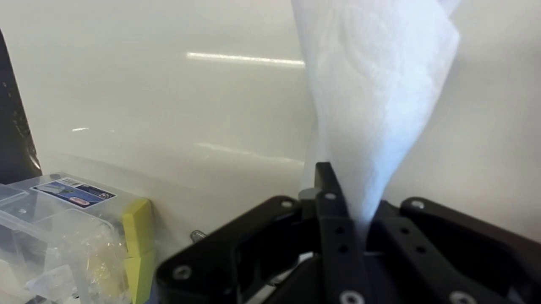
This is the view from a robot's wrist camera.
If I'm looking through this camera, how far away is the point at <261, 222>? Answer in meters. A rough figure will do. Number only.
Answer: 0.11
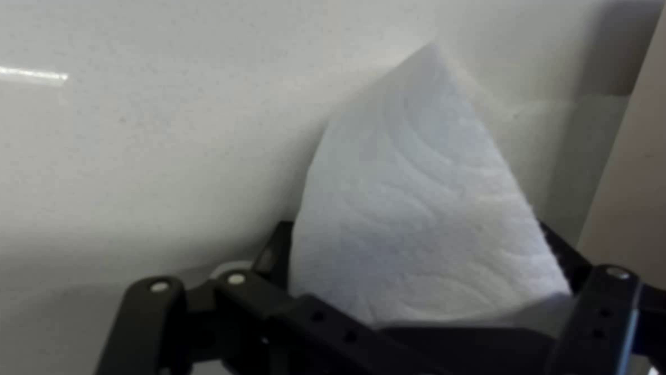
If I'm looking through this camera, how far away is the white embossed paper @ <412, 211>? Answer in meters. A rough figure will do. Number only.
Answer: 0.12
